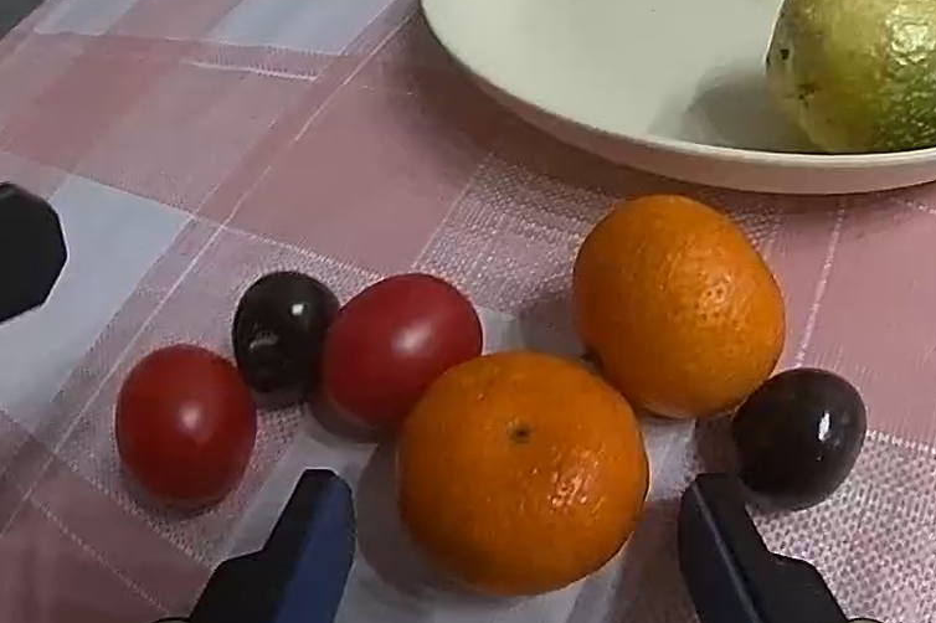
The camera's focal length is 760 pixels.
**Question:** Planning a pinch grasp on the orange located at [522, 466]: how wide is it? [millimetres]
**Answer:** 38

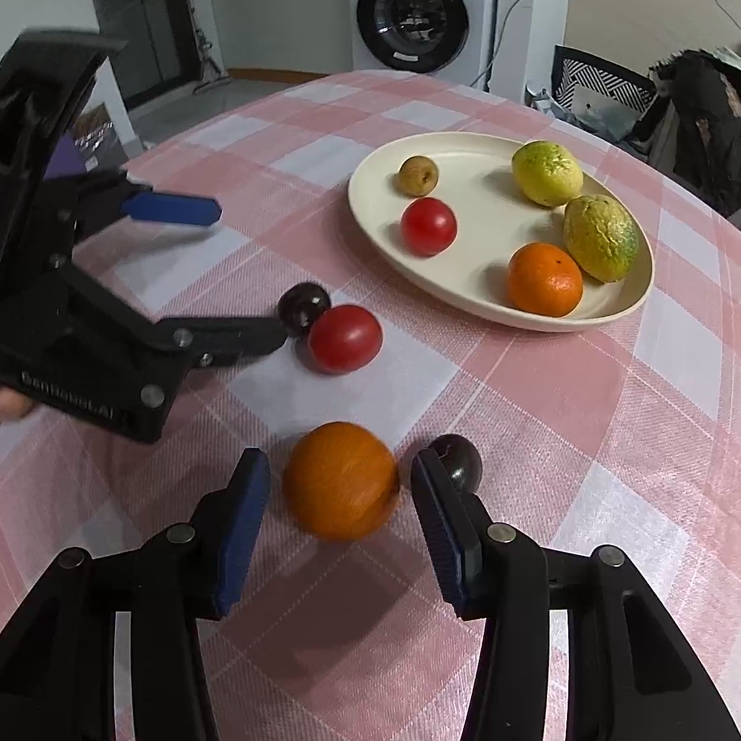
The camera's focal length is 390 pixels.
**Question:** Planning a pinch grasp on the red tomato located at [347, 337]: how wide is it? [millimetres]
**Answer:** 30

